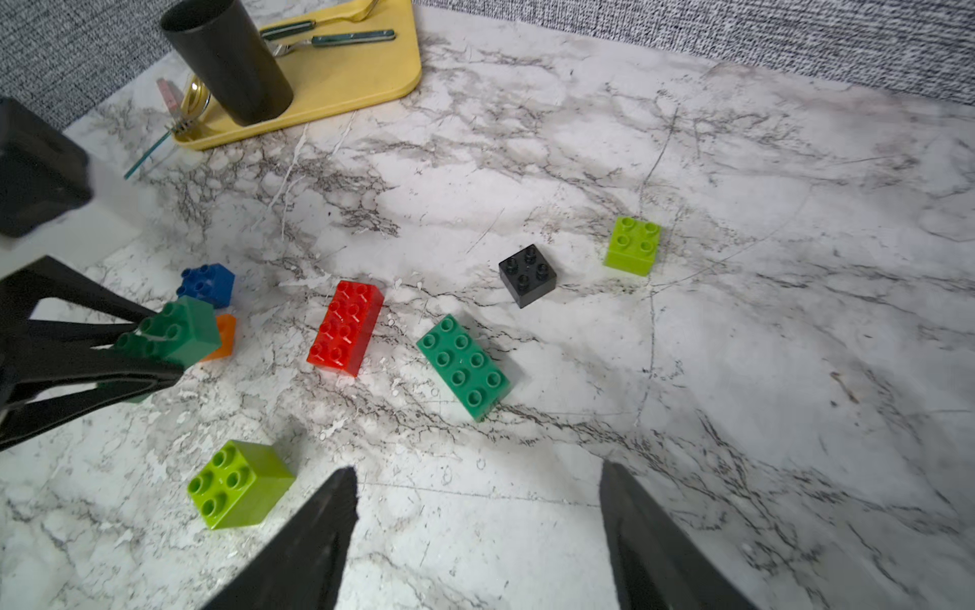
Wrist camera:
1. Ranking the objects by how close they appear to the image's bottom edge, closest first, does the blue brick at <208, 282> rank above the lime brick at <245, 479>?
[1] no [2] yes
[1]
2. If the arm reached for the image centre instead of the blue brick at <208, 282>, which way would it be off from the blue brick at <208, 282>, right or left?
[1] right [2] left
[1]
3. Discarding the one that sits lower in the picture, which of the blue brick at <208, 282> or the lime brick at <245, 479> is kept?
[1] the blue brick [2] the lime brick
[1]
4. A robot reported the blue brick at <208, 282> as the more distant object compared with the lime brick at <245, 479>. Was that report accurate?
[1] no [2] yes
[2]
